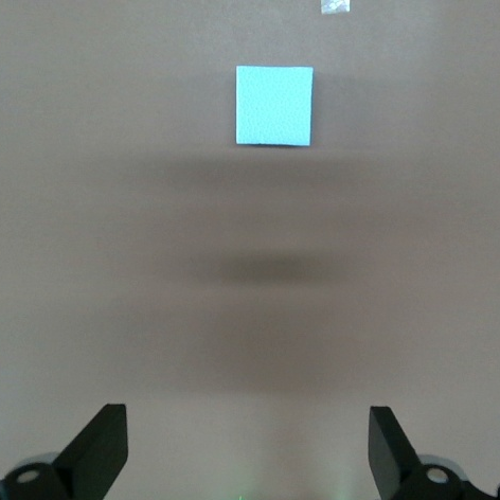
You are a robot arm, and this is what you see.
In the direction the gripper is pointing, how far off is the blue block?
18.2 cm
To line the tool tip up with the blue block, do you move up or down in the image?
up
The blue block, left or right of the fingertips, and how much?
0.9 cm to the right
